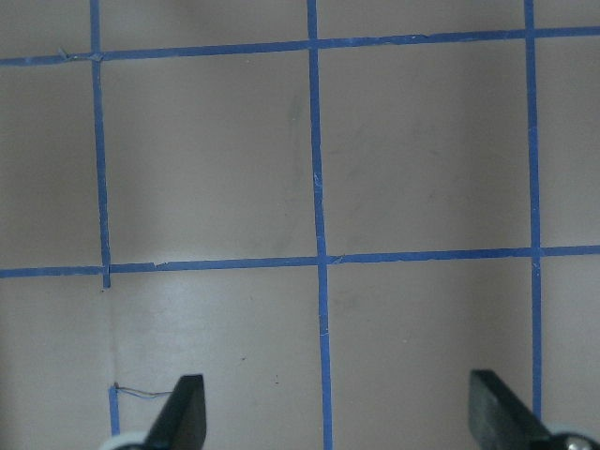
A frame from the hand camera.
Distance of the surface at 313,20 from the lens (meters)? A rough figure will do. Estimated at 0.48 m.
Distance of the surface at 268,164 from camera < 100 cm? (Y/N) Y.
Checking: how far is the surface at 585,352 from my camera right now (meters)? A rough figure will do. Roughly 0.49 m from the viewpoint.
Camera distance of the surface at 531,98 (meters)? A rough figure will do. It's about 0.48 m away.
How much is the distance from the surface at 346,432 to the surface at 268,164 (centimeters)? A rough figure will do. About 32 cm, straight-line.
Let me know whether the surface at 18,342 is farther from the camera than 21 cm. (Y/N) Y.
